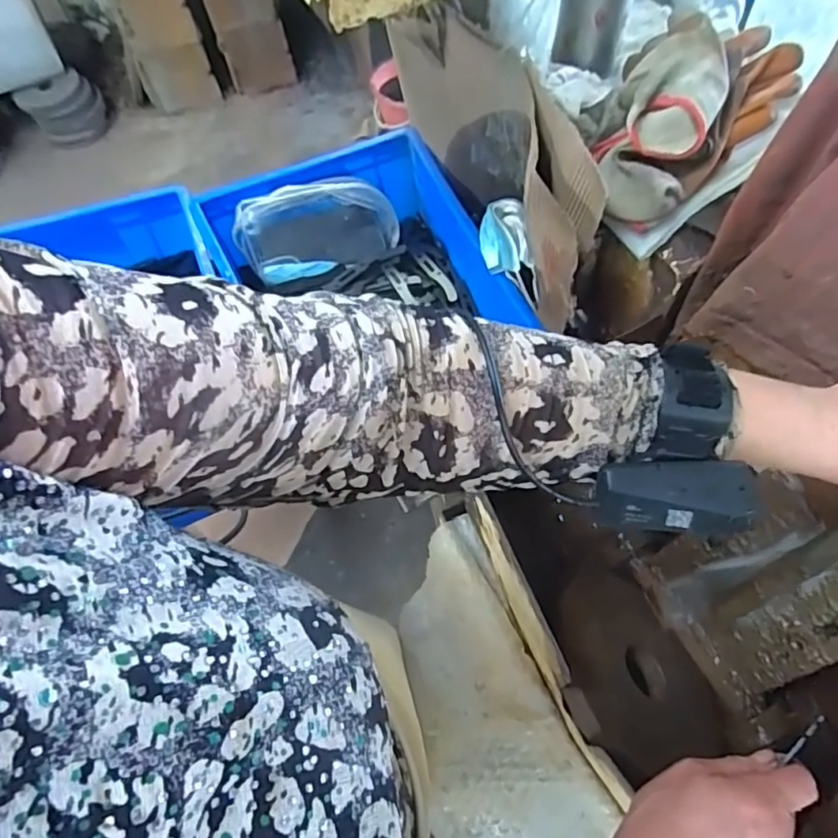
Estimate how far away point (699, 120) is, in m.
0.478
